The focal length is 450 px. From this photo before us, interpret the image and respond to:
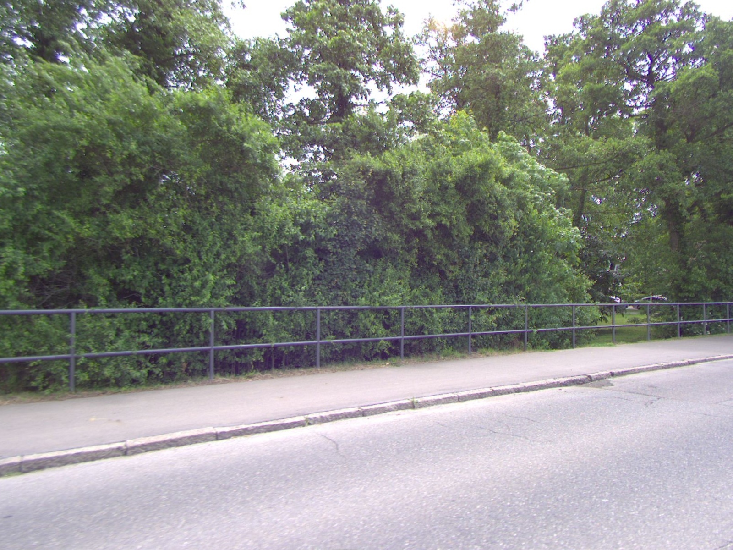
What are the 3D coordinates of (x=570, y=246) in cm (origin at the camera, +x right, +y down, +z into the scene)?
(582, -78, 1319)

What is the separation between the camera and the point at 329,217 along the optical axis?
341 inches

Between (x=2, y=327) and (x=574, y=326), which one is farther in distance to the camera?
(x=574, y=326)

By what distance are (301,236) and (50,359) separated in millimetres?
4293

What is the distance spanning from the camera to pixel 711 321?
18826 mm

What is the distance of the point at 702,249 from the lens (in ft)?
61.8

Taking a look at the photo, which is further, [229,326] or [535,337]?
[535,337]

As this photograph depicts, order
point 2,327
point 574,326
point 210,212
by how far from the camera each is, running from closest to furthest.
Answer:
point 2,327 → point 210,212 → point 574,326

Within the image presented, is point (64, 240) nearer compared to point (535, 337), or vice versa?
point (64, 240)

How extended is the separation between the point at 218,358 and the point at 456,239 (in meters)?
5.83

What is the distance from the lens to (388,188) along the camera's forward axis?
30.6 feet

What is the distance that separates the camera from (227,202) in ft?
26.0

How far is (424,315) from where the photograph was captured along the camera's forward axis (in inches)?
385

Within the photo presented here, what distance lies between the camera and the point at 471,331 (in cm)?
1067

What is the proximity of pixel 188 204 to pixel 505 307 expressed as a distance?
768 centimetres

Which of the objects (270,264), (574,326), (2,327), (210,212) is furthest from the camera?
(574,326)

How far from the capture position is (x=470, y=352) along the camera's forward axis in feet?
33.2

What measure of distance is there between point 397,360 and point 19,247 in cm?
652

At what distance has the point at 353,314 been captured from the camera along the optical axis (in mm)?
8951

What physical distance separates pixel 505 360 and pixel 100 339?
24.2 feet

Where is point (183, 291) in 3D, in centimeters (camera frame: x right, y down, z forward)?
(-294, 25, 713)

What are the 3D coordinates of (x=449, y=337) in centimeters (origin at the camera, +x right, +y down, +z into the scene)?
(190, 138, 1041)

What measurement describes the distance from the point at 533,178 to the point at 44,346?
11899 mm
